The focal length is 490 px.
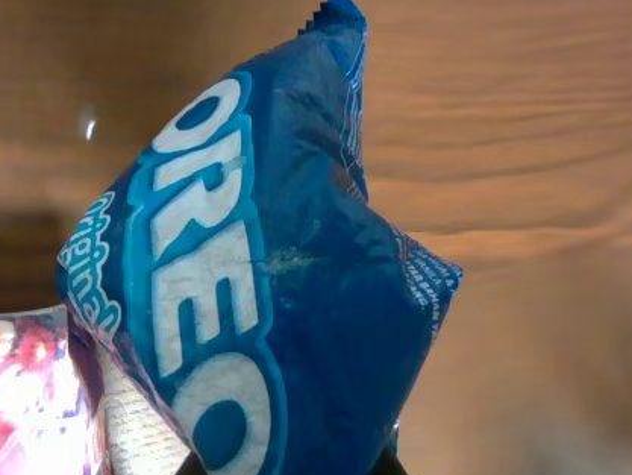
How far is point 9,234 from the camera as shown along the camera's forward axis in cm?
16.8

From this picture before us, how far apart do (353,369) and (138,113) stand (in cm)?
15.3

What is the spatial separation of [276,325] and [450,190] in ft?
0.65

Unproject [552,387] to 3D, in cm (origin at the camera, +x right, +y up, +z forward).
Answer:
(13.7, -8.7, 29.2)

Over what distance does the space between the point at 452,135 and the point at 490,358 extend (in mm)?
120

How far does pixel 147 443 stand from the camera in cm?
19.6

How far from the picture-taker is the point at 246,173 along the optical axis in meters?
0.07

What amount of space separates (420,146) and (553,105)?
88 millimetres

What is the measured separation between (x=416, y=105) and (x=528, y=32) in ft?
0.26

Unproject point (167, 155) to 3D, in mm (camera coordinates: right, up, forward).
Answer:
(-26, 14, 84)

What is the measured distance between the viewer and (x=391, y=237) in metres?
0.07

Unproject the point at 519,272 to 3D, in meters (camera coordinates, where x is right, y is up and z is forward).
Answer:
(0.109, -0.019, 0.271)

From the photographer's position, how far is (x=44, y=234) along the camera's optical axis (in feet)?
0.57

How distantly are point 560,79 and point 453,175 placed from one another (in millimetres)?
84

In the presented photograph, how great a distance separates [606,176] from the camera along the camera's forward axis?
11.53 inches

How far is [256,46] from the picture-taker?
0.656 feet

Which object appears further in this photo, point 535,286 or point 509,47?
point 535,286

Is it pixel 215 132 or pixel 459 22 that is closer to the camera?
pixel 215 132

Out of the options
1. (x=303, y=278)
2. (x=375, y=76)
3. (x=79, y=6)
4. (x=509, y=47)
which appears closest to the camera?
(x=303, y=278)

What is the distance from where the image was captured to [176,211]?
0.08 meters

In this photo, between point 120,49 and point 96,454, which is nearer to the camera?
point 96,454

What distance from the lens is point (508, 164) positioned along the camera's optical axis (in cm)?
26.1

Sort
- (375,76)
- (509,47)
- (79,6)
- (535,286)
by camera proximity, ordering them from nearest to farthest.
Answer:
1. (79,6)
2. (375,76)
3. (509,47)
4. (535,286)
